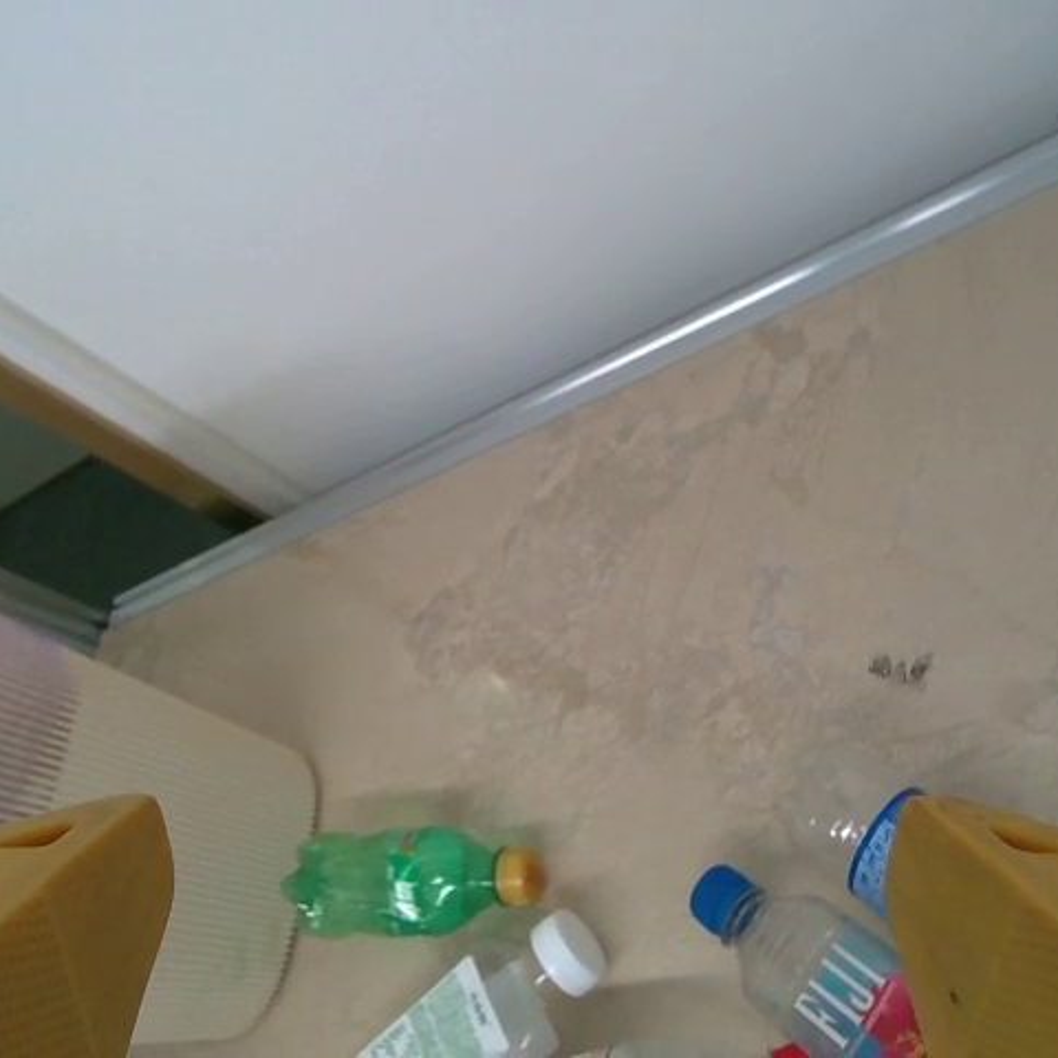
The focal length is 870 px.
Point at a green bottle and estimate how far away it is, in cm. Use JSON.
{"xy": [391, 882], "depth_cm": 49.9}
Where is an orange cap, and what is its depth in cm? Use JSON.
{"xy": [519, 871], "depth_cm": 48.4}
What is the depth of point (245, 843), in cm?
55.1
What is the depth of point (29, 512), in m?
3.31
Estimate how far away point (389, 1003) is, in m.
0.53
